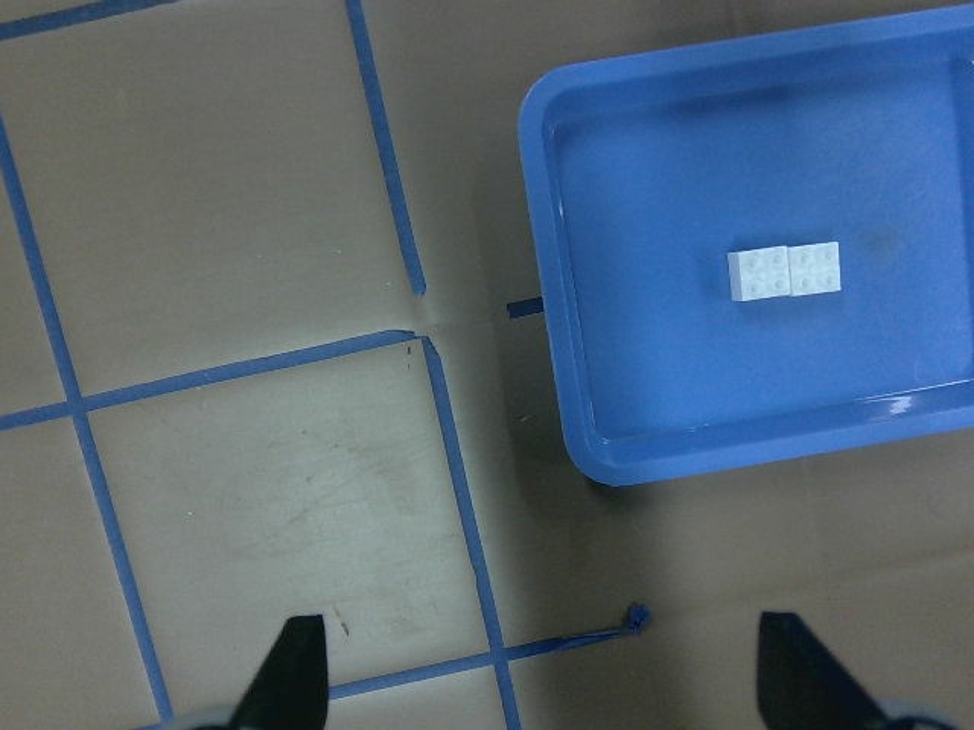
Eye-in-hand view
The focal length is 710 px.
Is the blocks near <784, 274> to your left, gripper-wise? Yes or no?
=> no
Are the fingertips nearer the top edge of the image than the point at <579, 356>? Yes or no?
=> No.
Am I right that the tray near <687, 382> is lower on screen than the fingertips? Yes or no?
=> No.
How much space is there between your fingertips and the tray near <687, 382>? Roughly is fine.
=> approx 35 cm
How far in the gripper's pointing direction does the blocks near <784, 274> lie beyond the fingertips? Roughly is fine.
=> The blocks near <784, 274>: 31 cm.
